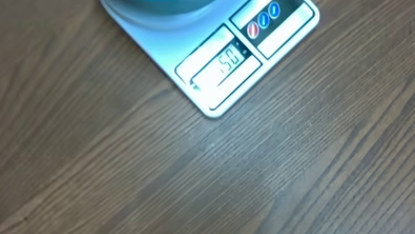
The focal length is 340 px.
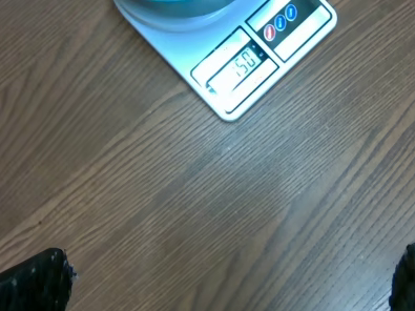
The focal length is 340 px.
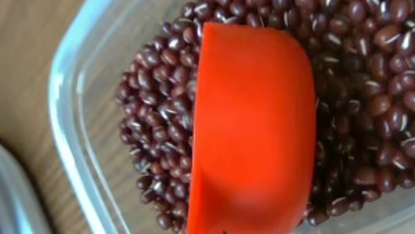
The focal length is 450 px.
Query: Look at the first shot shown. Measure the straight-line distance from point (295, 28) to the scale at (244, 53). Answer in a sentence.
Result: The segment joining point (295, 28) and the scale at (244, 53) has a length of 56 millimeters.
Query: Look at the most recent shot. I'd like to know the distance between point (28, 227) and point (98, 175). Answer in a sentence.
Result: Point (28, 227) and point (98, 175) are 195 millimeters apart.
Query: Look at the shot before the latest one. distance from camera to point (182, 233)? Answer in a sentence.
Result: The z-distance from the camera to point (182, 233) is 335 millimeters.
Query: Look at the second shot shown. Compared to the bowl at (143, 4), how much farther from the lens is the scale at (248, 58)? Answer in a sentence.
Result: Depth-wise, the scale at (248, 58) exceeds the bowl at (143, 4) by 59 millimeters.
